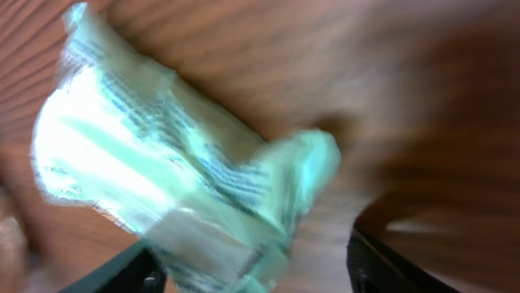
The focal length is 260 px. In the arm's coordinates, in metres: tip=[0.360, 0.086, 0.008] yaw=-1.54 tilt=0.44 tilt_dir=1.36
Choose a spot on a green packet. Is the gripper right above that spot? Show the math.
Green packet: at (145, 154)
Going straight down, the gripper lands at: (257, 242)
Error right in the image ~ -0.033 m
Error up in the image ~ 0.034 m
Image right, in the arm's axes = (cos(yaw), sin(yaw)) = (cos(-1.54), sin(-1.54)) = (0.031, -1.000)
Image up, in the arm's axes = (-sin(yaw), cos(yaw)) = (1.000, 0.031)
Move = error right * image right + error up * image up = -0.033 * (0.031, -1.000) + 0.034 * (1.000, 0.031) = (0.033, 0.034) m
Goal = tip + move = (0.360, 0.086) + (0.033, 0.034) = (0.393, 0.120) m
Length of the move = sqrt(0.033**2 + 0.034**2) = 0.047 m
Lined up (within 0.02 m)? 0.047 >= 0.02, so no
